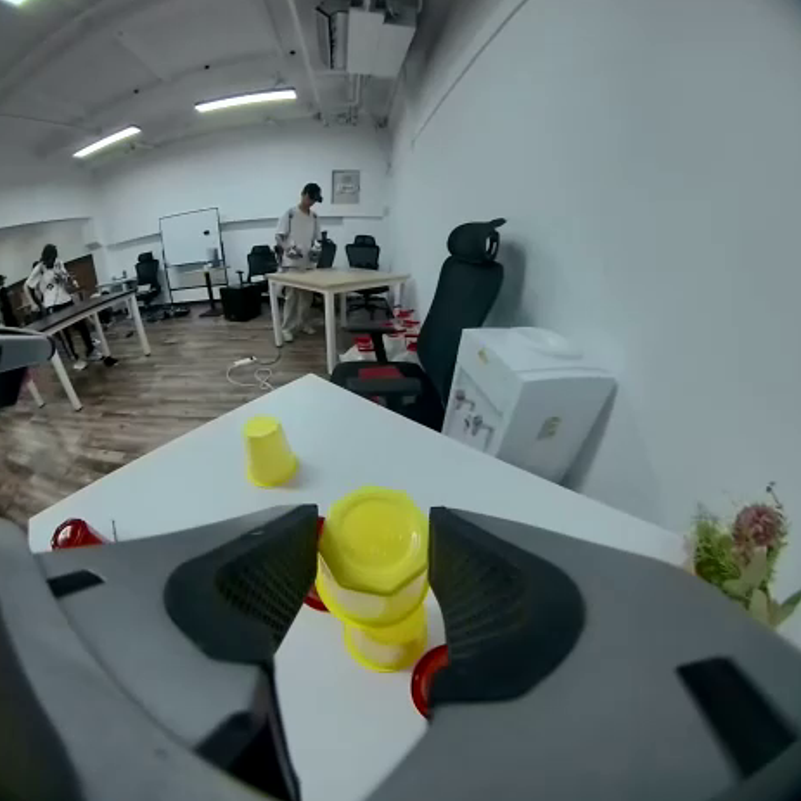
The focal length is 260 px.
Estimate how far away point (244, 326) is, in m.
3.286
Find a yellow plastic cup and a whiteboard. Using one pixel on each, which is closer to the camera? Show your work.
Yellow plastic cup: pixel (272, 464), depth ≈ 31.1 cm
Whiteboard: pixel (192, 232), depth ≈ 365.7 cm
Depths: 31.1 < 365.7
Closer: yellow plastic cup
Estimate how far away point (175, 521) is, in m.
0.253
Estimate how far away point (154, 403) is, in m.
1.701
